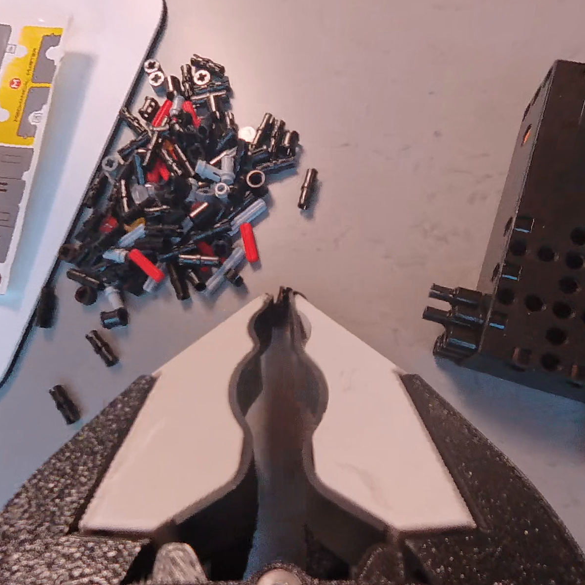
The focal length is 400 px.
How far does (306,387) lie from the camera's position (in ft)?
0.350

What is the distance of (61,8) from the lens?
0.700 feet

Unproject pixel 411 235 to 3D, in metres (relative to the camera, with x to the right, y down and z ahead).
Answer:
(0.046, -0.020, 0.158)

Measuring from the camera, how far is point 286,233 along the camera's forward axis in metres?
0.165

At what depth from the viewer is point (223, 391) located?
8.9cm

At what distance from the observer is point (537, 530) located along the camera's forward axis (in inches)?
2.35

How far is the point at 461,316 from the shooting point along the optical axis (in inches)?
4.89

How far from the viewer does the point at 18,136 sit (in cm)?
18.4

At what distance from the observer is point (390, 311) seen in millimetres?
149

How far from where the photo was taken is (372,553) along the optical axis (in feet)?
0.186

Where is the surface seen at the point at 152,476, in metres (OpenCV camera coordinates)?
(-0.025, 0.034, 0.068)

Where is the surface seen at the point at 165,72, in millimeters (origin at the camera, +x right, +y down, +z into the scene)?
(-59, -98, 198)
